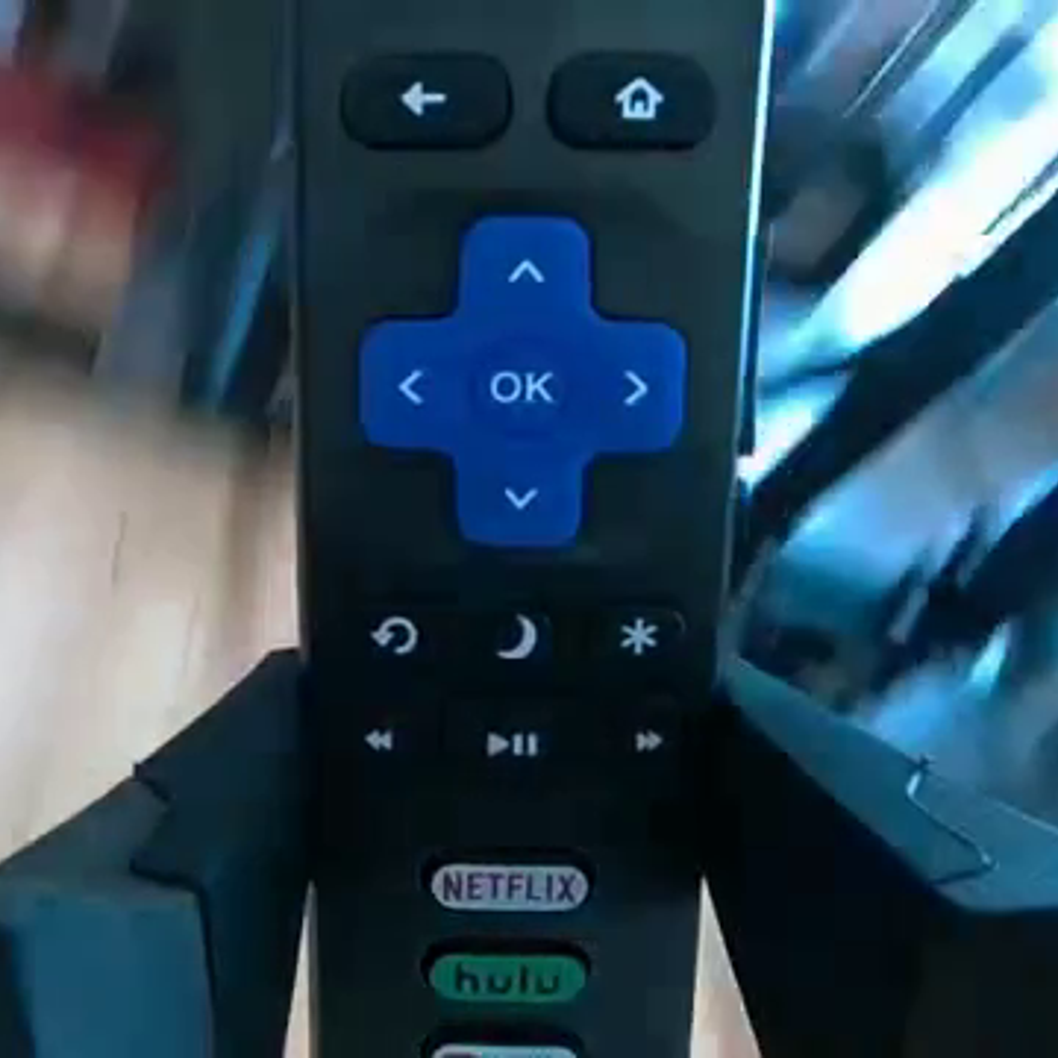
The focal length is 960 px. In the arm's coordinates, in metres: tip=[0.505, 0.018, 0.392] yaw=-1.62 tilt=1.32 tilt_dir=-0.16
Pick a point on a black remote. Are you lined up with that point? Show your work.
Black remote: at (524, 442)
Spot straight below the gripper: (506, 702)
Gap right in the picture ≈ -0.016 m
Gap up in the picture ≈ -0.007 m (measured parallel to the ground, though from here the point appears above the landing spot)
Picture right, in the arm's axes = (cos(yaw), sin(yaw)) = (cos(-1.62), sin(-1.62)) = (-0.049, -0.999)
Picture up, in the arm's axes = (-sin(yaw), cos(yaw)) = (0.999, -0.049)
Move = gap right × picture right + gap up × picture up = -0.016 × (-0.049, -0.999) + (-0.007) × (0.999, -0.049) = (-0.006, 0.016) m
Target = tip + move = (0.505, 0.018) + (-0.006, 0.016) = (0.499, 0.034) m
Distance to move = √((-0.006)² + 0.016²) = 0.017 m
Lined up (within 0.02 m)? 0.017 < 0.02, so yes
